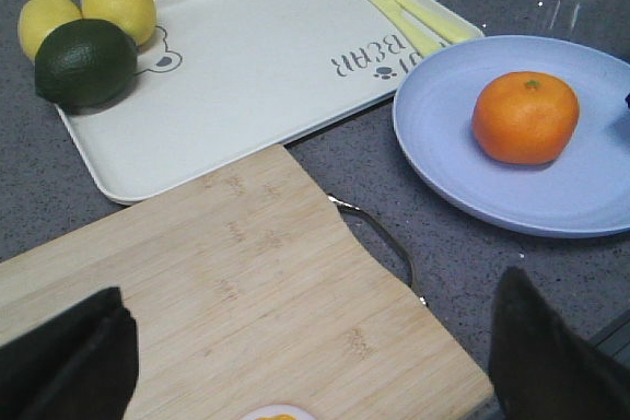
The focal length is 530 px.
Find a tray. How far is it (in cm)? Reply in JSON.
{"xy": [254, 62], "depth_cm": 51.3}
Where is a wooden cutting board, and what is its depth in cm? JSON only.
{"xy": [256, 299], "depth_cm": 33.2}
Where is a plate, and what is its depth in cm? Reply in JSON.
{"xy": [611, 183], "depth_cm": 40.7}
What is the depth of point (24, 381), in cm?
7.1
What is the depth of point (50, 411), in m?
0.075
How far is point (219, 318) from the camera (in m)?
0.323
